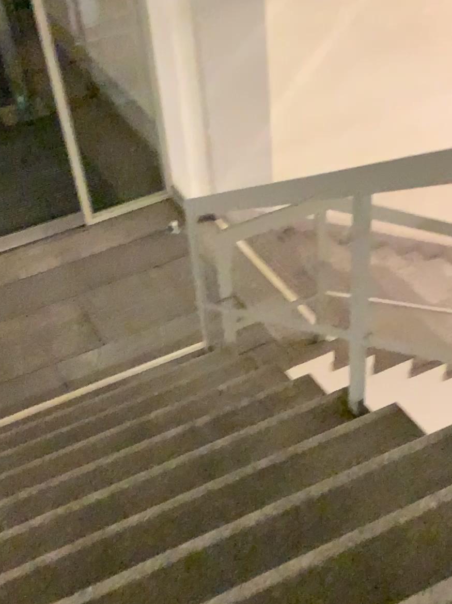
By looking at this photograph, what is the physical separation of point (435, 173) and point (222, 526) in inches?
42.7

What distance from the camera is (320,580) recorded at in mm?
1842

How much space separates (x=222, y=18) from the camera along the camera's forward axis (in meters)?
5.01

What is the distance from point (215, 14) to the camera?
4973 mm

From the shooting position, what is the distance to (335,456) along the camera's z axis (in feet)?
8.24

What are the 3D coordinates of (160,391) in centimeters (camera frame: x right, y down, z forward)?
(-31, 42, 386)

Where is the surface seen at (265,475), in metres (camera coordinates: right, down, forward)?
(0.12, 0.54, 2.50)

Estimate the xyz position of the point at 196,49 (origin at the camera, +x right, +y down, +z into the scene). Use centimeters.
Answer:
(-18, -151, 506)

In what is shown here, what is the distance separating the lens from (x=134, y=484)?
2761 mm

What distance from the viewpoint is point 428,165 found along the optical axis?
1.95m

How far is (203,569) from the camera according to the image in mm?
2046

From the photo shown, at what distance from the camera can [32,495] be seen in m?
2.94

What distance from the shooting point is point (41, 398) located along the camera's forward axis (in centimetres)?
433

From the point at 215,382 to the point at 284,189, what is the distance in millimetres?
1449
